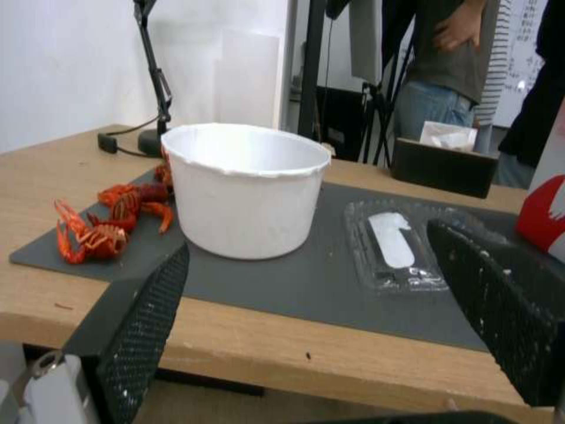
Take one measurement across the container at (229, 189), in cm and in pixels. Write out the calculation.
Real size ≈ 17.3 cm
Opposite edges: (173, 180), (315, 203)
Size in pixels = √((315 - 173)² + (203 - 180)²) = 144 px
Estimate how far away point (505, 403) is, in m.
0.22
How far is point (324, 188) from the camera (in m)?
0.61
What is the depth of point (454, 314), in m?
0.31
